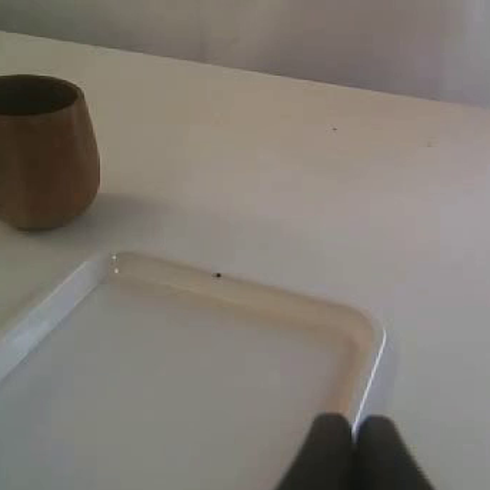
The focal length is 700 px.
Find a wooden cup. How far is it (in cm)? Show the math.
Position in the image: (29, 149)
Endpoints: (22, 75), (38, 230)
Size in pixels = √((38 - 22)² + (230 - 75)²) = 156 px
Actual size ≈ 9.6 cm
Depth = focal length · actual size / size in pixels = 700 · 9.6 / 156 = 43.1 cm
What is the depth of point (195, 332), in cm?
38.2
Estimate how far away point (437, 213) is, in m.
0.520
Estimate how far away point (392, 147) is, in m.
0.607
